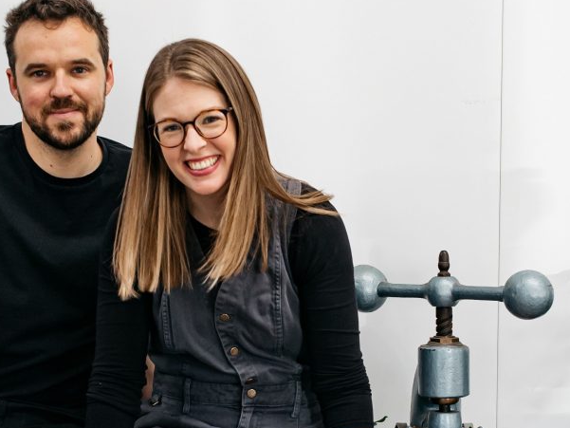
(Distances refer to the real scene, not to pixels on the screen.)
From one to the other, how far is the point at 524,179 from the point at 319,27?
0.53 metres

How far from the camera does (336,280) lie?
1.66m

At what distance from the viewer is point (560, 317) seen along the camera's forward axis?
6.92ft

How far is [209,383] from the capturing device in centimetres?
166

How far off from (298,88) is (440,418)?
2.39 ft

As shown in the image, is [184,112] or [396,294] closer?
[184,112]

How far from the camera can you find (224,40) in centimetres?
204

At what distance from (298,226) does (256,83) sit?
0.48 m

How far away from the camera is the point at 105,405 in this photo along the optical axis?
5.29 ft

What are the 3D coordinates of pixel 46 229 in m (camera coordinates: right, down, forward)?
(-0.45, 0.03, 1.84)

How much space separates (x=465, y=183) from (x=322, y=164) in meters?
0.30

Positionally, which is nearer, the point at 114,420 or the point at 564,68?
the point at 114,420

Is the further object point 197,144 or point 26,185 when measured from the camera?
point 26,185

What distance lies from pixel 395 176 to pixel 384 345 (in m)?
0.36

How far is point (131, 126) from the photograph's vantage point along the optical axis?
81.7 inches

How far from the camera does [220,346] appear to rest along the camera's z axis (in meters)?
1.66

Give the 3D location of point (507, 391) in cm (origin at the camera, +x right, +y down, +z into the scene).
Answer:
(46, 37, 210)

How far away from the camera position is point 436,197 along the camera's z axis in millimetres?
2077

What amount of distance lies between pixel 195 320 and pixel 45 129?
464 mm

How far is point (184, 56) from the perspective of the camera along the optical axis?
157 centimetres

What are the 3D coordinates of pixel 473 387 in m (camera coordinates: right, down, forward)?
(0.39, 0.36, 2.09)
